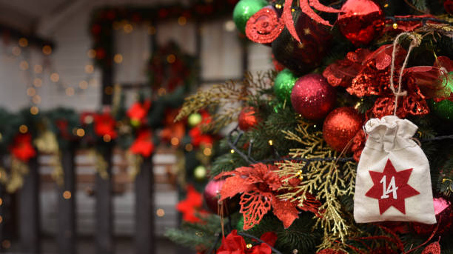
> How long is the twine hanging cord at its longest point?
10.3 cm
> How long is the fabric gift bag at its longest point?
12.6 cm
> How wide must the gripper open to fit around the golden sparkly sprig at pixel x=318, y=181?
11.1 cm
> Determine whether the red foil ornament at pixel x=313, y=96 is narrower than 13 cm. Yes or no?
yes
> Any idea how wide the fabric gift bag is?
8.8 cm
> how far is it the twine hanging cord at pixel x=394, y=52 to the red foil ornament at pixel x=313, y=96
13.0 cm
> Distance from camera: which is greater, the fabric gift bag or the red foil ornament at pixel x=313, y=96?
the red foil ornament
